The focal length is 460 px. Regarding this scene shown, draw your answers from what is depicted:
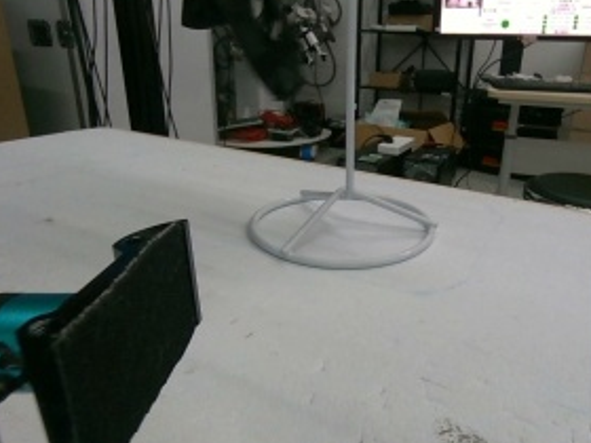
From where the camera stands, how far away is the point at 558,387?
181mm

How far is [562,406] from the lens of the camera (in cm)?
17.1

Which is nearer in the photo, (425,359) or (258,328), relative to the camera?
(425,359)

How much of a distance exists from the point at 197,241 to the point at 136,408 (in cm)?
26.0

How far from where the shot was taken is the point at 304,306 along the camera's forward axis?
0.811ft

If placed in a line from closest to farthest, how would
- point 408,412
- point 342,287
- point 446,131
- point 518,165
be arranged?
1. point 408,412
2. point 342,287
3. point 518,165
4. point 446,131

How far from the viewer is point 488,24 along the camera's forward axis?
1.527m

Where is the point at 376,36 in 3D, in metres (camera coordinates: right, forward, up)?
(0.585, 3.221, 1.319)

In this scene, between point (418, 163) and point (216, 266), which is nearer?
point (216, 266)

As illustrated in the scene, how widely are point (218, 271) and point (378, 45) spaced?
3.316 m

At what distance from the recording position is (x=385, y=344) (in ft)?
0.700

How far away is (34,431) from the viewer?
0.178 meters

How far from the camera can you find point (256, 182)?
1.493 ft

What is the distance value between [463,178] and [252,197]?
2.172 metres

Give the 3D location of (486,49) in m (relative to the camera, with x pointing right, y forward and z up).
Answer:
(1.240, 2.834, 1.119)

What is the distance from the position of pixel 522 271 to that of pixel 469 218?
0.091 metres

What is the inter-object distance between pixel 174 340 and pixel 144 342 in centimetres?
1.0

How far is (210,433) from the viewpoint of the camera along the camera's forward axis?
17.1 centimetres

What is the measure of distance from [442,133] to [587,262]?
2215mm

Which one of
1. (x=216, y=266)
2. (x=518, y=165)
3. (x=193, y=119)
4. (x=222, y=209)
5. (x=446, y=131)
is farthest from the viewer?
(x=446, y=131)

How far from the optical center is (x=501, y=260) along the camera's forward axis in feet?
0.951

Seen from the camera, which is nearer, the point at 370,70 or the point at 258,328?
the point at 258,328

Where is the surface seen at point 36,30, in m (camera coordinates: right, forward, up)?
(-0.890, 1.721, 0.667)
